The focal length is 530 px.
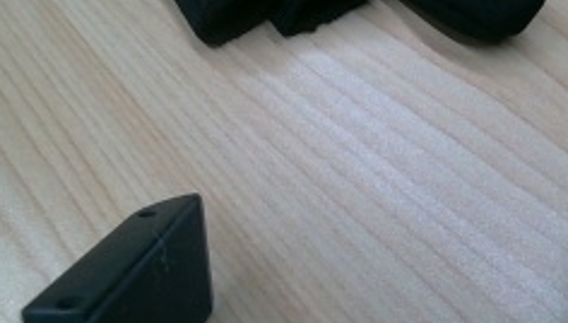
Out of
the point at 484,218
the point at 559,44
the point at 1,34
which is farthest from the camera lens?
the point at 1,34

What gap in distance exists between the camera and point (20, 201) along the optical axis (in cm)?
12.3

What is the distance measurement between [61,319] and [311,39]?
0.096 m

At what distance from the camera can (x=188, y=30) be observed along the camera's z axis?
0.143 m

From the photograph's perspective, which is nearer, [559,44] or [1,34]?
[559,44]

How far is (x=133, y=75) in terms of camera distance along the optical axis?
0.137m

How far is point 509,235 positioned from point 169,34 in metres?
0.098

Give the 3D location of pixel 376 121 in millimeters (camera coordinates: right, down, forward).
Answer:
(22, -9, 120)

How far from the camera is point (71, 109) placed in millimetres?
135

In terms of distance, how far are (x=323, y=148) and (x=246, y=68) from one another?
0.101 ft

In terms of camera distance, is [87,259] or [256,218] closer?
[87,259]

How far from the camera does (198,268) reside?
3.25 inches

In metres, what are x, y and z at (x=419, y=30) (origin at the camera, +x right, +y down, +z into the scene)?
(0.035, -0.034, 0.133)

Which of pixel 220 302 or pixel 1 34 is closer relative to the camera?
pixel 220 302

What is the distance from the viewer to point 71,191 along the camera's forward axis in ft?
0.401

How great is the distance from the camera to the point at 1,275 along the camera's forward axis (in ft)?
0.374

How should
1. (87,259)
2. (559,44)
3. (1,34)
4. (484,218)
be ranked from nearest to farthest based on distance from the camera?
1. (87,259)
2. (484,218)
3. (559,44)
4. (1,34)

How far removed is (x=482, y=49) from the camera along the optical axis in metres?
0.127

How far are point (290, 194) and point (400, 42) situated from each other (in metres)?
0.050

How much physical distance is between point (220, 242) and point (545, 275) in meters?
0.066

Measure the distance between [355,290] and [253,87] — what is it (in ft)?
0.184

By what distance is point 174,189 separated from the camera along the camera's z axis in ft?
0.390

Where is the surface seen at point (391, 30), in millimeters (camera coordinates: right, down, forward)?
(28, -34, 134)
